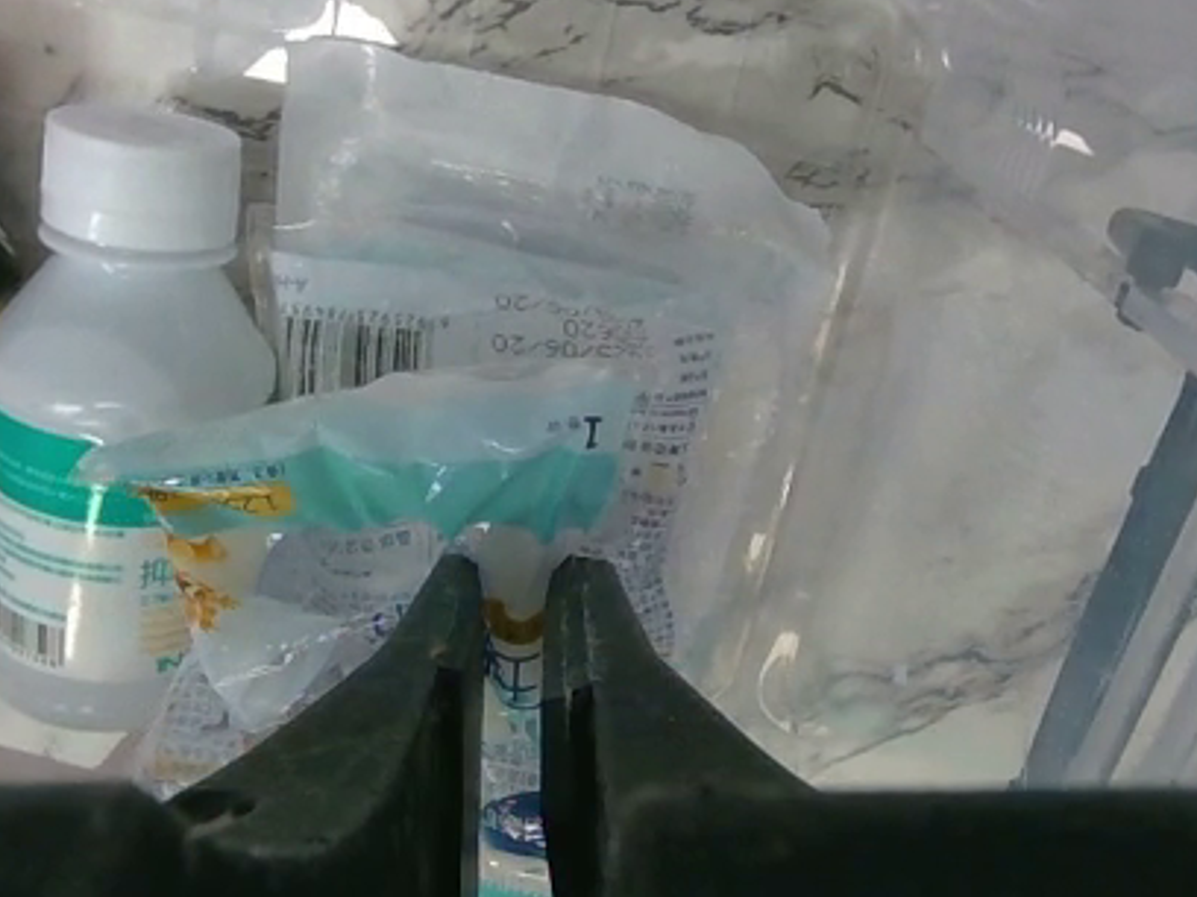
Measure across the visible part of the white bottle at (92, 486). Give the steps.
Actual size ≈ 10.3 cm
Endpoints: (26, 715), (198, 120)
Size in the image = sqrt((198 - 26)^2 + (715 - 120)^2) = 619 px
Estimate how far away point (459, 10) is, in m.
0.189
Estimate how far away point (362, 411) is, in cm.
15.3
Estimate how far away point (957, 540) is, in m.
0.218
